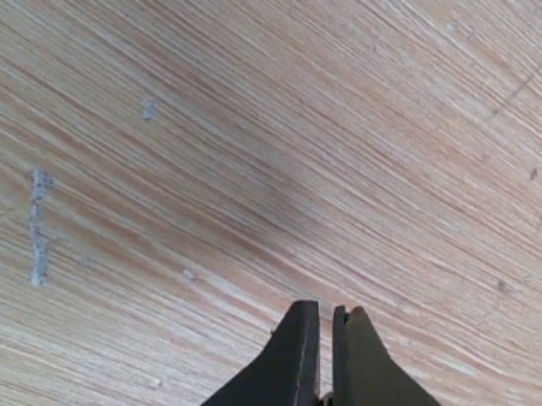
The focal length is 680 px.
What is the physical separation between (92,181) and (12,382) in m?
0.05

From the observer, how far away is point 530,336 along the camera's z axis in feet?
0.66

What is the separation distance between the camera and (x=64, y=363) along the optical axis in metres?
0.16

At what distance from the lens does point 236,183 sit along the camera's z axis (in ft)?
0.52

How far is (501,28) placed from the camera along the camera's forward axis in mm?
172

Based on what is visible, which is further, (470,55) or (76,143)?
(470,55)

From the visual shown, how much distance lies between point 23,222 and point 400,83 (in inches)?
3.64

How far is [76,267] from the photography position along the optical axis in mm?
151

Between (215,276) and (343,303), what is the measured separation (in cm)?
3.6

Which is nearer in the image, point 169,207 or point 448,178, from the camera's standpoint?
point 169,207

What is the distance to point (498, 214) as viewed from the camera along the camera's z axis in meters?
0.19

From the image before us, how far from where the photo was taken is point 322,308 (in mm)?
174

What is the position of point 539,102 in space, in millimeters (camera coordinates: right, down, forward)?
(74, -28, 181)

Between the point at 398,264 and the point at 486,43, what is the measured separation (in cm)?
6.1

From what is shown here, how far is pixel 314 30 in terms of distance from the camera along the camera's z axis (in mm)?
156

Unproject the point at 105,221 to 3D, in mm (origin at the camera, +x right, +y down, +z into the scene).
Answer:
(-36, 4, 151)

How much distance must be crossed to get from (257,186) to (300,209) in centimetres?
1.3

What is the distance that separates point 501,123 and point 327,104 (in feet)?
0.17

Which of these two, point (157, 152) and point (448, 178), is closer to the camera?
point (157, 152)

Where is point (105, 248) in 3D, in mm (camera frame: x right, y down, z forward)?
(-36, 10, 152)

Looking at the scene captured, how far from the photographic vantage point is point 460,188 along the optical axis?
0.18 metres
